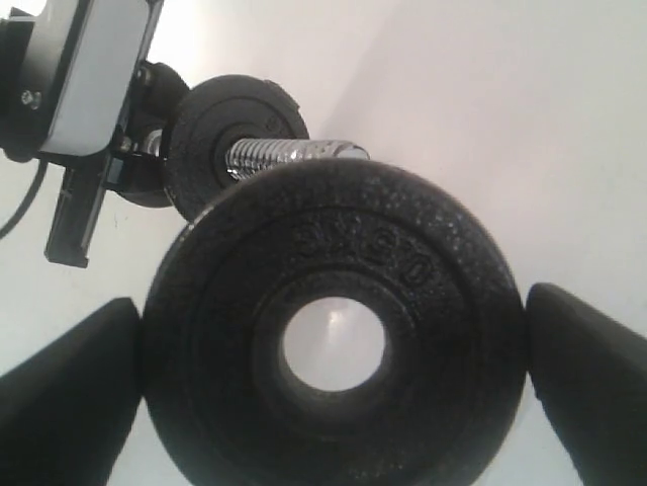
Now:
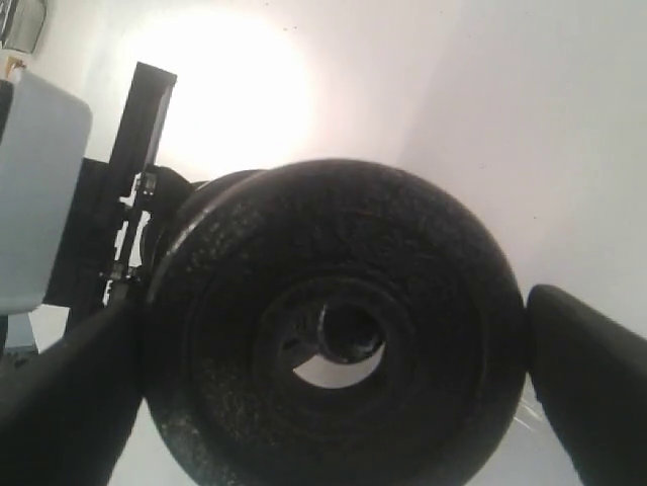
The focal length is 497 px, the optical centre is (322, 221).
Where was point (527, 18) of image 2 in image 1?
[447, 34]
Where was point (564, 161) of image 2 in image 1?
[457, 143]
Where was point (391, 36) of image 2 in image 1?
[341, 21]
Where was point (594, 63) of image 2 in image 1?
[487, 78]
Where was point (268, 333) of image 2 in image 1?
moved
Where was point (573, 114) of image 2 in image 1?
[468, 112]
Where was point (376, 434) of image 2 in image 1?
on the gripper
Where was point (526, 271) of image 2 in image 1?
hidden
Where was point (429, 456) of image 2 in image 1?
on the gripper
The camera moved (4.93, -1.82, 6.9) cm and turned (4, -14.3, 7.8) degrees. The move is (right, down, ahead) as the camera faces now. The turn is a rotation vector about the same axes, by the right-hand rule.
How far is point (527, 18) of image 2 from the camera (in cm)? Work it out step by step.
Same point in image 1: (447, 34)
Lens distortion: small
Corrected for the turn = (447, 34) rotated by (-4, 14.3, -7.8) degrees = (558, 32)
Parallax in x = 558 - 527 = 31 px
Pixels from centre = 558 - 322 = 236 px
Depth = (focal length * move right - pixels from centre * move ahead) / parallax = (497 * 4.93 - 236 * 6.9) / 31 = (2450.21 - 1628.4) / 31 = 821.81 / 31 = 26.5 cm
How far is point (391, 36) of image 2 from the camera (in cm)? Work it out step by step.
Same point in image 1: (341, 21)
Lens distortion: small
Corrected for the turn = (341, 21) rotated by (-4, 14.3, -7.8) degrees = (441, 45)
Parallax in x = 441 - 391 = 50 px
Pixels from centre = 441 - 322 = 119 px
Depth = (focal length * move right - pixels from centre * move ahead) / parallax = (497 * 4.93 - 119 * 6.9) / 50 = (2450.21 - 821.1) / 50 = 1629.11 / 50 = 32.6 cm
